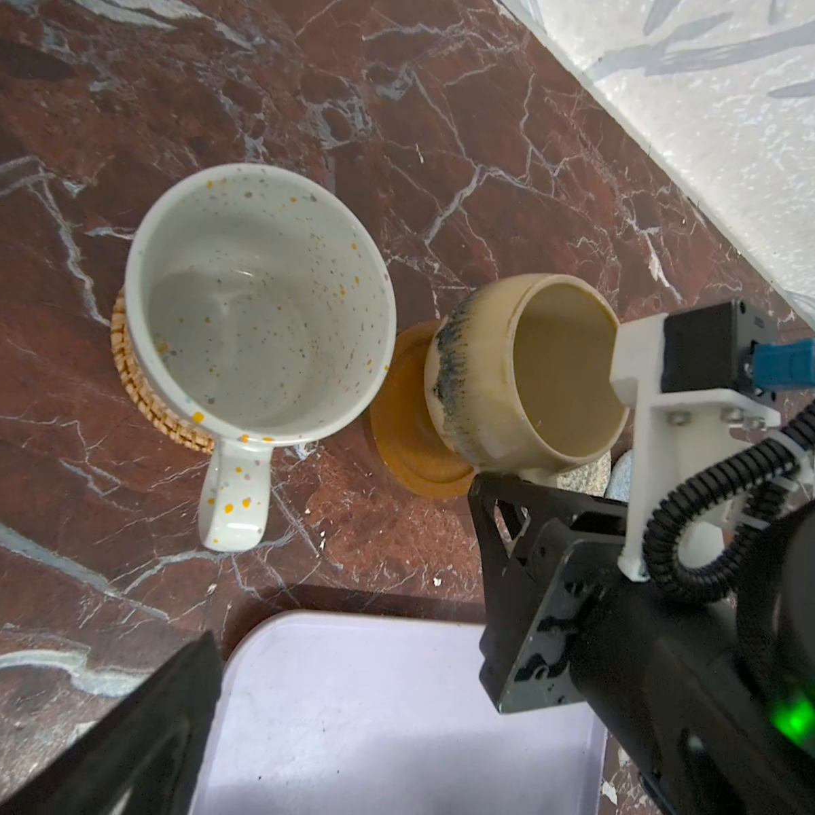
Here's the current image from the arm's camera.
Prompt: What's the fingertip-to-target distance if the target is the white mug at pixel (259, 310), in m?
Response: 0.191 m

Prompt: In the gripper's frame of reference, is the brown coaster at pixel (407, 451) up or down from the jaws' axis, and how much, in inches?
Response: 2.5 in down

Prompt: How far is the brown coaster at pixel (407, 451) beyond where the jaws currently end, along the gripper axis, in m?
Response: 0.180 m

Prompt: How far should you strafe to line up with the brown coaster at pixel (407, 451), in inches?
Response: 0.6 in to the left

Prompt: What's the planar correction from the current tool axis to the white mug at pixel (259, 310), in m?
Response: 0.088 m to the left, then 0.023 m up

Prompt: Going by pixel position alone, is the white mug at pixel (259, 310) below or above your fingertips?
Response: above

